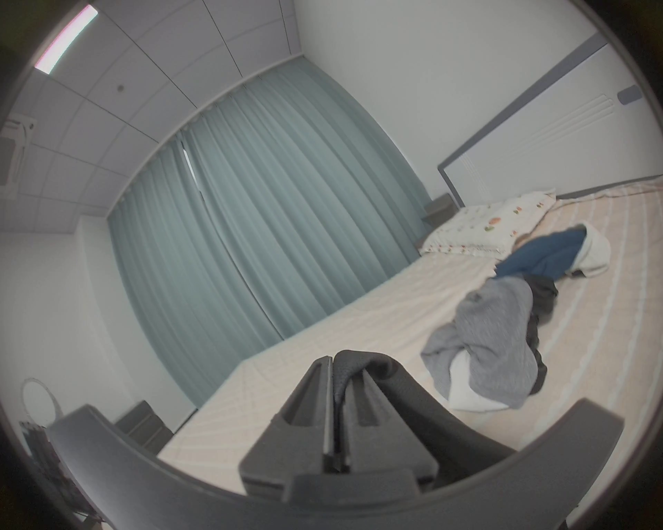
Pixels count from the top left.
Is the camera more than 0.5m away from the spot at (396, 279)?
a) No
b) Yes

b

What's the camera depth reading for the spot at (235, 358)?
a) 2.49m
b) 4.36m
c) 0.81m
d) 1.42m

d

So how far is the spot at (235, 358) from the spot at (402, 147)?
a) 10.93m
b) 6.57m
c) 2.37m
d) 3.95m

c

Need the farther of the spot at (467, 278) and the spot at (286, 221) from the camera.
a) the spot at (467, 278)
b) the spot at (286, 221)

b

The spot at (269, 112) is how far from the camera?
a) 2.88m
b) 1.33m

b

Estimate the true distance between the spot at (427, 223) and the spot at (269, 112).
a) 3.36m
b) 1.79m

b

